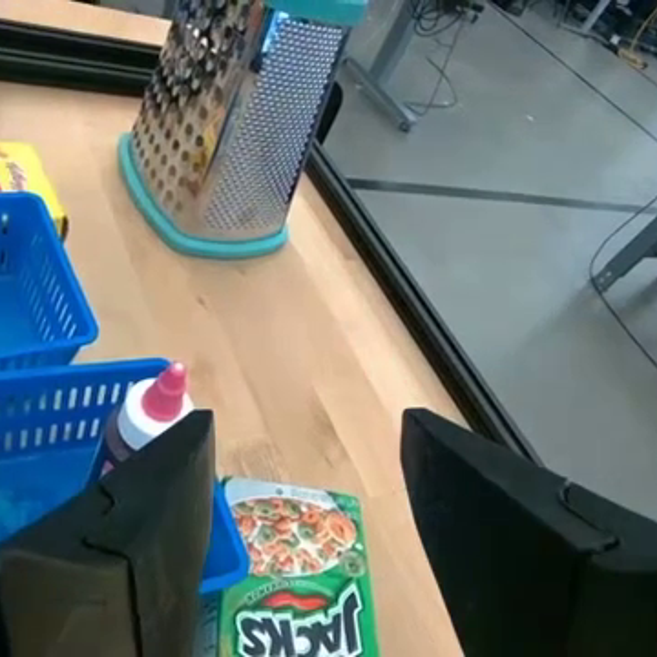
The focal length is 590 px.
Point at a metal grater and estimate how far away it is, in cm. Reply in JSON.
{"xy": [238, 119], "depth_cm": 38.1}
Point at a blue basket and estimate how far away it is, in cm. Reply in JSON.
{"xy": [37, 469], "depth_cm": 28.8}
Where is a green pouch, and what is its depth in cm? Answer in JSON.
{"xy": [294, 575], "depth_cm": 25.6}
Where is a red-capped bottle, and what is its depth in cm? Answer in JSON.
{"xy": [148, 409], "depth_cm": 21.7}
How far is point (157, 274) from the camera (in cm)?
41.3
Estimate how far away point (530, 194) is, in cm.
284.7
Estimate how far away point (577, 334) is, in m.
2.183
